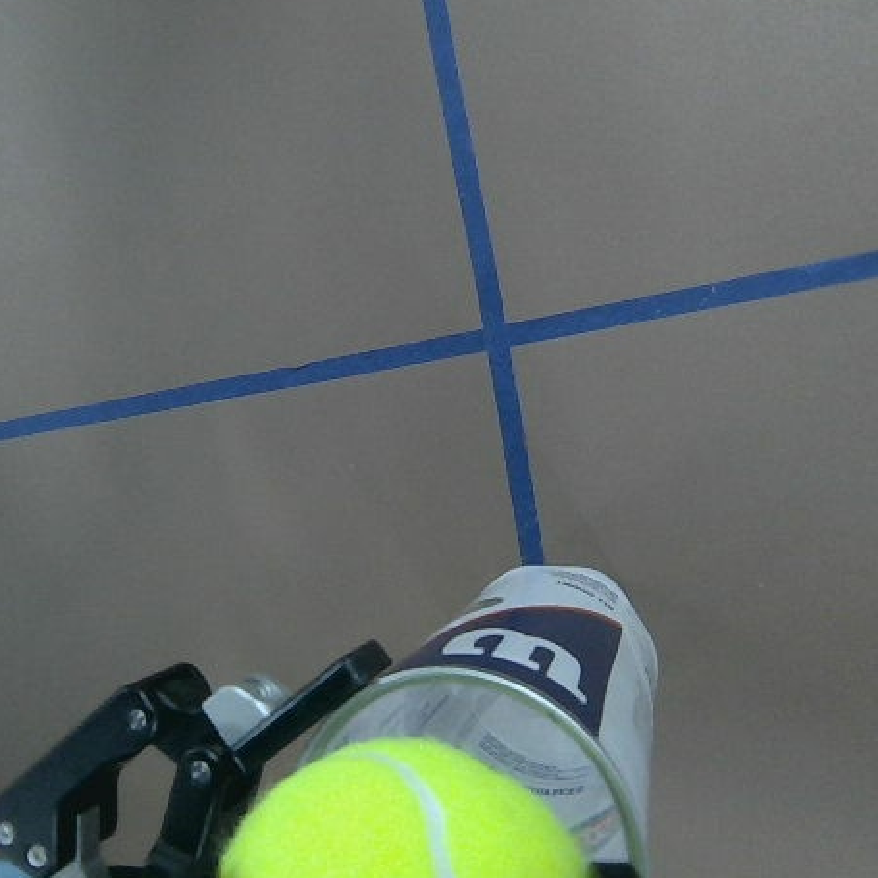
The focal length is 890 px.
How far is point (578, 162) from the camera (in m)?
0.377
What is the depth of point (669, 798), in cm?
36.9
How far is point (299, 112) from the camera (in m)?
0.420
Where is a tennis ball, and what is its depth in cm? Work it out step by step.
Position in the image: (386, 807)
Opposite edges: (255, 809), (549, 809)
Apparent size = 549 - 255 = 294 px
True size ~ 4.9 cm
Distance = focal length * true size / apparent size = 890 * 4.9 / 294 = 14.8 cm
